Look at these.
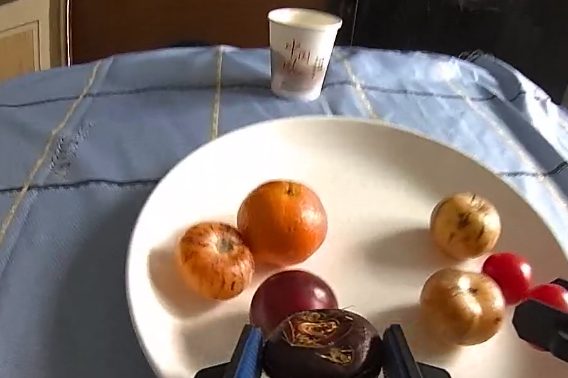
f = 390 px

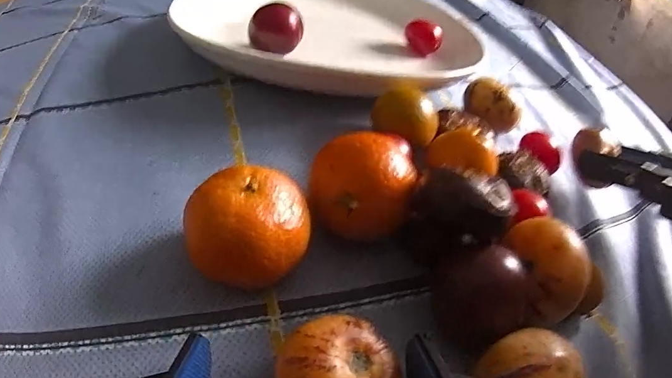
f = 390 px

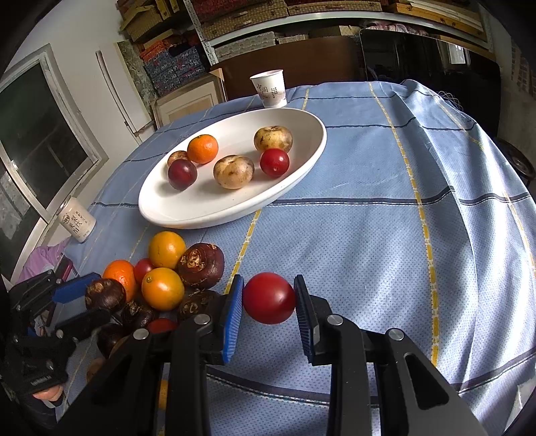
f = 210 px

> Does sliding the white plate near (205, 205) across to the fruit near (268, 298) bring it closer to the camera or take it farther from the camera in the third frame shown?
closer
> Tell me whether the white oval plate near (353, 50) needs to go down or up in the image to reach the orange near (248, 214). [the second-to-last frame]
down
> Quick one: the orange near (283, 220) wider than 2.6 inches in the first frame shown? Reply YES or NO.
NO
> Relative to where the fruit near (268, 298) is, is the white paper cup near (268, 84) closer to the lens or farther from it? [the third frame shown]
farther
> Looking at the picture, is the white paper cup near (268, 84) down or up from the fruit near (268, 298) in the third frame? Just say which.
up
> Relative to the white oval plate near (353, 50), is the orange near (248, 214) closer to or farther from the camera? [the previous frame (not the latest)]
closer
